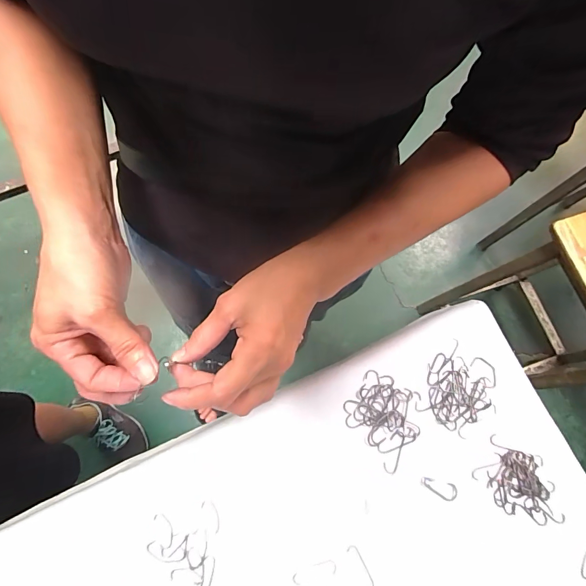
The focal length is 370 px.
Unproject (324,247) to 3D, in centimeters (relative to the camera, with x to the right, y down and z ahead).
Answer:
(2.3, -3.3, 27.0)

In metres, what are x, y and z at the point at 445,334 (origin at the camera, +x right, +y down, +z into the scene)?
(0.174, 0.047, 0.423)

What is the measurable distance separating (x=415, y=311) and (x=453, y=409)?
0.858 metres

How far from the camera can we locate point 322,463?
1.260 ft

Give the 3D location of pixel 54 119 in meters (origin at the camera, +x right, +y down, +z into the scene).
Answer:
(-0.163, -0.118, 0.250)

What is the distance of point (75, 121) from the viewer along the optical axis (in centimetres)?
25.6

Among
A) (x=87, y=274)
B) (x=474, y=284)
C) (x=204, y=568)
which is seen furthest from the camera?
(x=474, y=284)

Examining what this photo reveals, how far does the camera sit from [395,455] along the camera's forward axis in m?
0.388

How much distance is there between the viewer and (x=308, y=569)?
0.361 metres

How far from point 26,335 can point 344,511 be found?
124.0cm

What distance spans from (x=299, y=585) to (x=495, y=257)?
116.5 cm

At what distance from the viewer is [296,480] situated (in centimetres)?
37.9

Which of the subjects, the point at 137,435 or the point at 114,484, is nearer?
the point at 114,484

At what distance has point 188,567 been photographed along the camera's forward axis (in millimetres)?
356

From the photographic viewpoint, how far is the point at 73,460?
0.676 metres

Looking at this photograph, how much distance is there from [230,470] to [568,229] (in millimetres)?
664

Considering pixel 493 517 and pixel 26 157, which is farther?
pixel 493 517

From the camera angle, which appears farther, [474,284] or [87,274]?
[474,284]

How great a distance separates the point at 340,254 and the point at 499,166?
0.131m

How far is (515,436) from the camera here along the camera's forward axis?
39.5 centimetres

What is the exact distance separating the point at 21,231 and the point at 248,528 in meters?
1.277

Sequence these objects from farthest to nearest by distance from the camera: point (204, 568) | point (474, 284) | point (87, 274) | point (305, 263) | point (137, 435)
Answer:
point (137, 435) → point (474, 284) → point (204, 568) → point (305, 263) → point (87, 274)

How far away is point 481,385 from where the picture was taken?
406 mm
